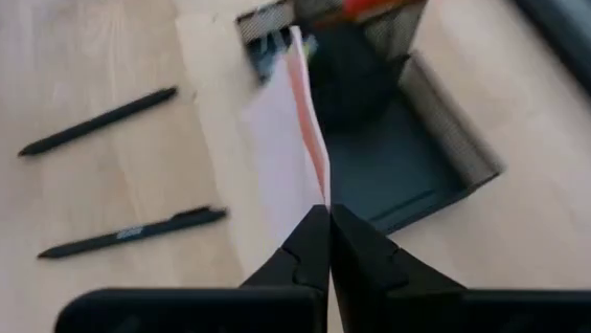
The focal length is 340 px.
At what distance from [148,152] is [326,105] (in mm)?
154

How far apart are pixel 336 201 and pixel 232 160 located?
0.09m

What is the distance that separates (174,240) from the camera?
10.04 inches

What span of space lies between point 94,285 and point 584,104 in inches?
15.87

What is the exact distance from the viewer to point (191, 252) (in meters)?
0.25

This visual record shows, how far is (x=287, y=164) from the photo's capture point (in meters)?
0.14

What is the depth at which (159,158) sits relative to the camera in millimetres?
279

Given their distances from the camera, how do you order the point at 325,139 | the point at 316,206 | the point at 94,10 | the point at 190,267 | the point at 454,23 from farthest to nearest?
the point at 94,10 → the point at 454,23 → the point at 325,139 → the point at 190,267 → the point at 316,206

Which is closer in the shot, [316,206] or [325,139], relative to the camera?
[316,206]

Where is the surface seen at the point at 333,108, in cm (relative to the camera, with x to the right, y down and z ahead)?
(2.8, -4.4, 25.5)

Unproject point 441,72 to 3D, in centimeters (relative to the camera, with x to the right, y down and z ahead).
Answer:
(12.5, -8.0, 28.8)

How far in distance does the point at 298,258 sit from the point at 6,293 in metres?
0.29

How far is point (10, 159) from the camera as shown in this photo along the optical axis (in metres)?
0.29

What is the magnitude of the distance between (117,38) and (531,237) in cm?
39.3

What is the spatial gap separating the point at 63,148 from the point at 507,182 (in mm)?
362

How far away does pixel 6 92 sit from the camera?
31.4cm

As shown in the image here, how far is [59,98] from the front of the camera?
0.31m

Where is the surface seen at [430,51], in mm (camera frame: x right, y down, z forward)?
(119, -101, 297)

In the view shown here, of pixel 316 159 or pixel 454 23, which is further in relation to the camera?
pixel 454 23

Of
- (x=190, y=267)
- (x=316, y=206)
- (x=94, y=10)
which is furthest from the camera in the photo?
(x=94, y=10)

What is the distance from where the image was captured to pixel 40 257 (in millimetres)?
255

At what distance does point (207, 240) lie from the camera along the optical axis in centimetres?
25.3

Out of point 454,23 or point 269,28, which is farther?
point 454,23
